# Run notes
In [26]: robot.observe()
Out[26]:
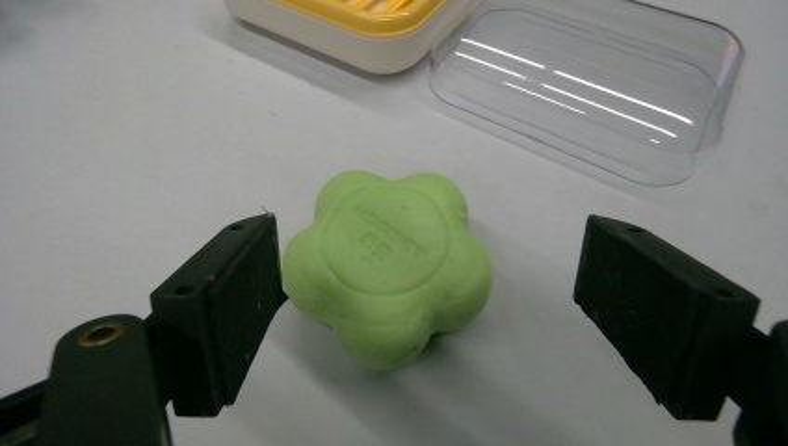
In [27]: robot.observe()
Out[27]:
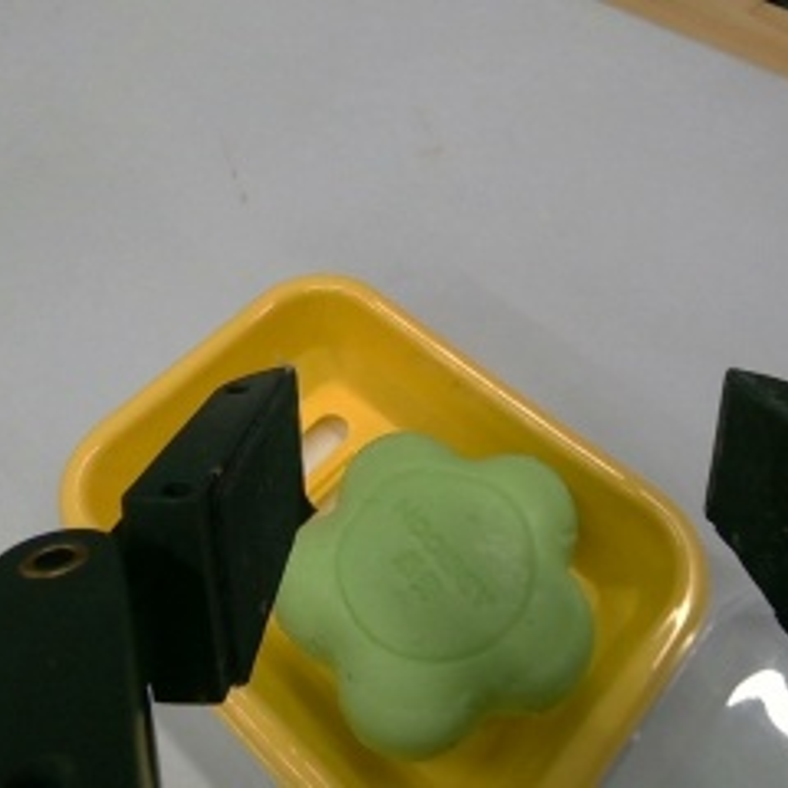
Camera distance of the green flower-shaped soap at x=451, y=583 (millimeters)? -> 135mm
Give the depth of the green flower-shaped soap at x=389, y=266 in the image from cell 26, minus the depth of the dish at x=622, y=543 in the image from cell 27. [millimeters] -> -45mm
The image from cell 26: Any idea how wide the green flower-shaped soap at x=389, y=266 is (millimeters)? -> 63mm
